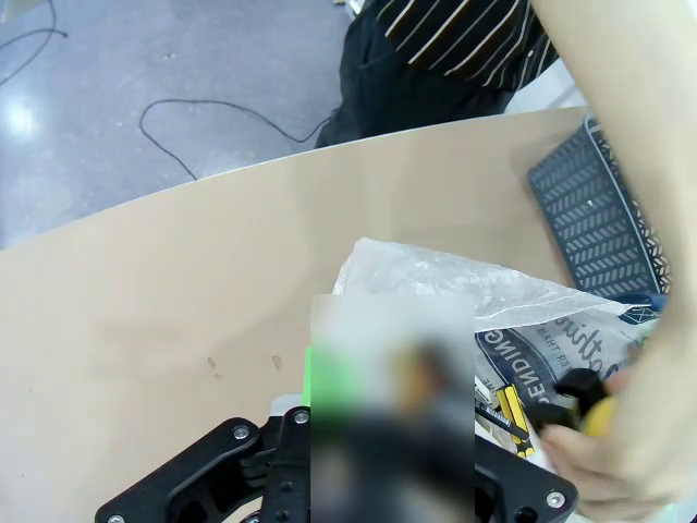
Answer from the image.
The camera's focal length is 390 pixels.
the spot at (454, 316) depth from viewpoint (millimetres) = 97
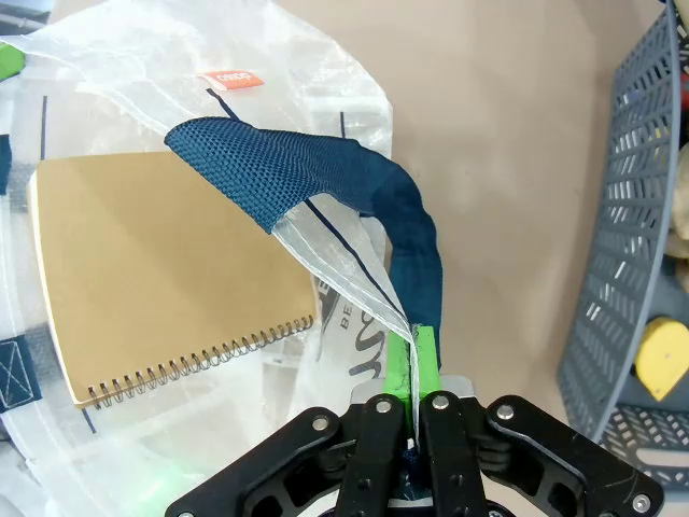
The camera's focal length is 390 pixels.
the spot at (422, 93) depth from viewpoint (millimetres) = 223
